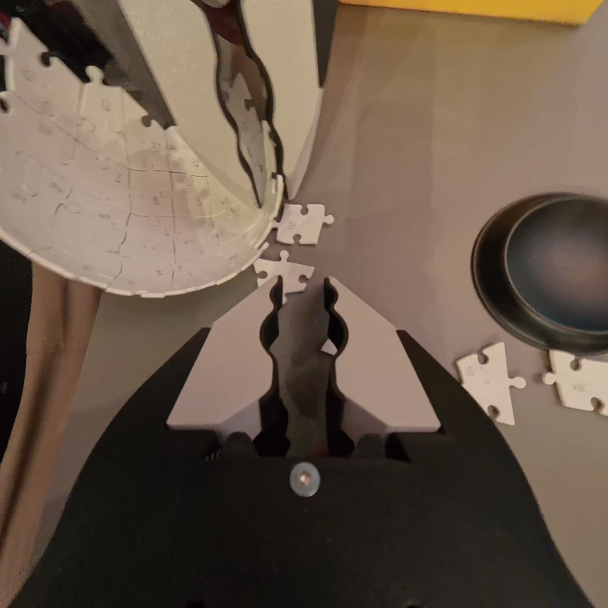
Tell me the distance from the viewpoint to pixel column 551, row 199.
About 13.3 cm from the camera.

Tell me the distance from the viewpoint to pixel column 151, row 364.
About 16.2 cm from the camera.

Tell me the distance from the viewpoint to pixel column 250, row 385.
About 7.3 cm from the camera.

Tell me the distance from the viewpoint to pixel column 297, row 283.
About 15.8 cm from the camera.

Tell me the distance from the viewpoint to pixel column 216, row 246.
About 16.1 cm from the camera.

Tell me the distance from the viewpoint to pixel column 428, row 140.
About 16.3 cm from the camera.

